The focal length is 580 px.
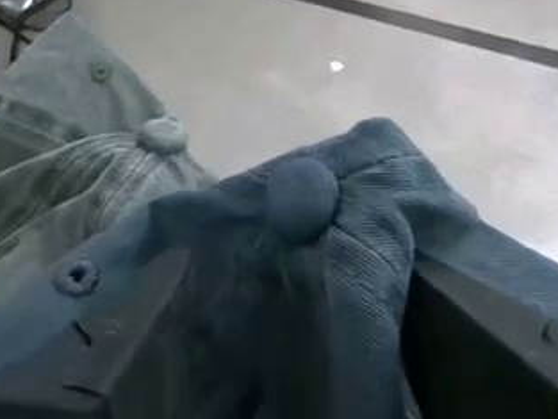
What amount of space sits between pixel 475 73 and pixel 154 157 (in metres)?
1.684

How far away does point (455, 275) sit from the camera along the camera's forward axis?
0.302ft

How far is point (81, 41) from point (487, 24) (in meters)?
1.814

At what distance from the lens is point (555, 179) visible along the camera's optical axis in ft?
4.821

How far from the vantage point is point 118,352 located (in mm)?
66

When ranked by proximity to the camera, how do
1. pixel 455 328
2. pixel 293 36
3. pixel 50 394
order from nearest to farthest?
1. pixel 50 394
2. pixel 455 328
3. pixel 293 36

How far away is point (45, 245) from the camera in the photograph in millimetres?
175

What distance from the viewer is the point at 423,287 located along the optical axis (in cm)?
9.1

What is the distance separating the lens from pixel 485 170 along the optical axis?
1510 mm

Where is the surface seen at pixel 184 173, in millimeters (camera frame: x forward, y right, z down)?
(178, -30, -11)

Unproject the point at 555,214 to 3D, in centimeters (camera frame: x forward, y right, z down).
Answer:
(141.7, 65.7, 1.0)

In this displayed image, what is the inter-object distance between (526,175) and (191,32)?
45.67 inches

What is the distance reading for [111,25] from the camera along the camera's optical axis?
201.7 cm

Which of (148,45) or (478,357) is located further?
(148,45)

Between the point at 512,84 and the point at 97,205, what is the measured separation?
169.4 cm

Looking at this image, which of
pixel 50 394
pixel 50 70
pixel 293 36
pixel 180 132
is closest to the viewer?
pixel 50 394

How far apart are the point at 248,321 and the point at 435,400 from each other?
0.102 ft

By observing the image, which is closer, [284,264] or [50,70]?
[284,264]

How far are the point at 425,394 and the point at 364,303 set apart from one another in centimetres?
1.9

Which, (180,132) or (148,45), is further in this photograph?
(148,45)

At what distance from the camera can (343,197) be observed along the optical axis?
9.4 centimetres

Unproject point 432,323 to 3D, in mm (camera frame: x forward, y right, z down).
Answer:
(89, 23, 17)

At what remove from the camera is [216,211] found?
0.327 ft
